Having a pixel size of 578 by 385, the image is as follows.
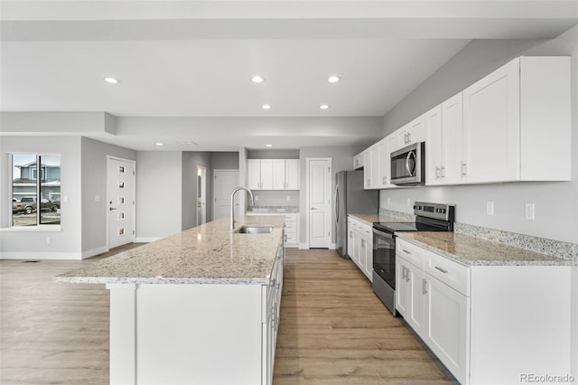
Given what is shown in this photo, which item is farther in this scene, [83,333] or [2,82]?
[2,82]

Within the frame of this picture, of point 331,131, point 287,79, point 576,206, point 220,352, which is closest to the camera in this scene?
point 220,352

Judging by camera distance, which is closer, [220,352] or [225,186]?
[220,352]

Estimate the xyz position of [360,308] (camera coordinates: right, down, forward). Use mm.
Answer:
(797, 1289, 2967)

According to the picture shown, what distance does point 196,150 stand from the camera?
21.2 ft

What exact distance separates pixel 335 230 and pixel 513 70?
14.9 feet

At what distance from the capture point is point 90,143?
5.18 meters

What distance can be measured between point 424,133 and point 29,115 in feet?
19.8

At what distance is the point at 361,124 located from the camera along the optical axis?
480cm

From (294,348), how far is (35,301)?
3.19 meters

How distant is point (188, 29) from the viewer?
1.75 meters

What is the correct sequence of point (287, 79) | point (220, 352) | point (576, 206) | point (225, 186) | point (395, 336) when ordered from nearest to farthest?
point (220, 352), point (576, 206), point (395, 336), point (287, 79), point (225, 186)

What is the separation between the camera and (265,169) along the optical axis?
651cm

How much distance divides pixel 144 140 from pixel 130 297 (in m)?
4.73

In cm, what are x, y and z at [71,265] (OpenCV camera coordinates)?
(-380, 127, 468)

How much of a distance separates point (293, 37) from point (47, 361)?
3067 mm

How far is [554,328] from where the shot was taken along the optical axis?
1567mm

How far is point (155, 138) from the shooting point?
5094 mm

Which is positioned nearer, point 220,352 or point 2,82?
point 220,352

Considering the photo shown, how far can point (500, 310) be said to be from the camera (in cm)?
159

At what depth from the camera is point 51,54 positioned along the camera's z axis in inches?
104

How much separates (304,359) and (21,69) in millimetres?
4150

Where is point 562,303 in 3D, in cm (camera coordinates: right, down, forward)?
(160, 65, 156)
